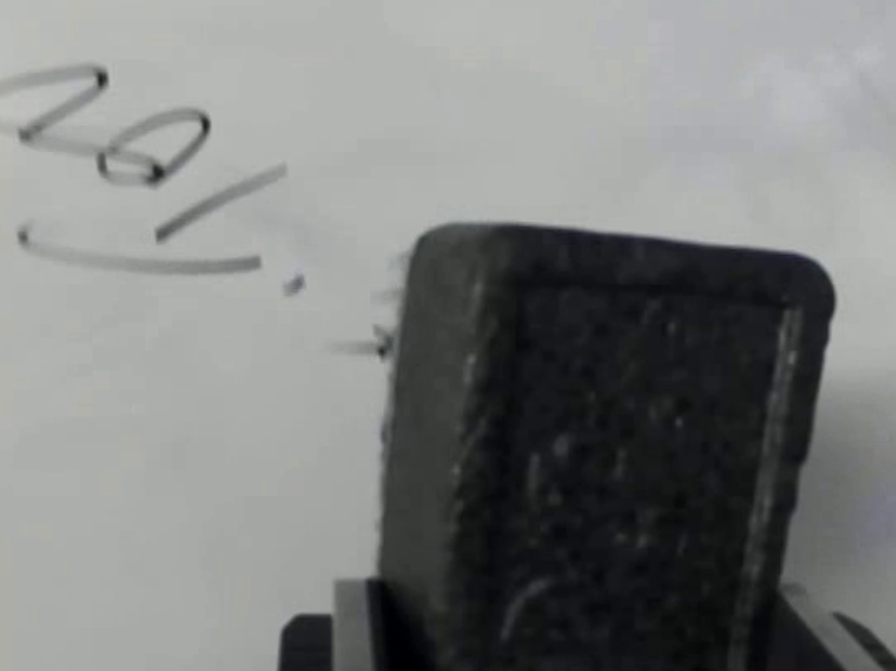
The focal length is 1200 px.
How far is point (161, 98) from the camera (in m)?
0.234
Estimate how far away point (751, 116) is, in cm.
28.1
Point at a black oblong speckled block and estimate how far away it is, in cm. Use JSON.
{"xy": [602, 395], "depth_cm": 14.3}
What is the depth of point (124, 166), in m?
0.227
